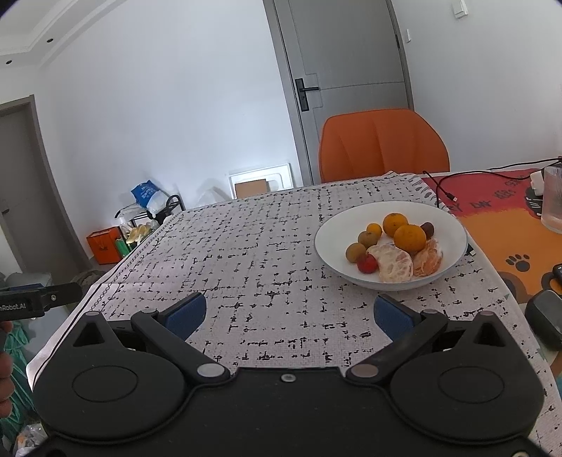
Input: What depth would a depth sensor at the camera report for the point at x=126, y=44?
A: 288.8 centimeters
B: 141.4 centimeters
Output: B
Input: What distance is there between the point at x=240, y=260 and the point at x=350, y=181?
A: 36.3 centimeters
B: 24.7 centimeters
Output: A
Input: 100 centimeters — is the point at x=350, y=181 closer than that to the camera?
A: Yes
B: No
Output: A
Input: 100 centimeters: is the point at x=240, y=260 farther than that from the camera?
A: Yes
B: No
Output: B
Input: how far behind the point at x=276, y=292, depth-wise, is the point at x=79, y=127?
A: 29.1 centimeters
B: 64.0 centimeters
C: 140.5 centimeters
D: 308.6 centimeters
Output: C
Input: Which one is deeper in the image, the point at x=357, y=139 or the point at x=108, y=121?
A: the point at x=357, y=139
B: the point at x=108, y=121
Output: B
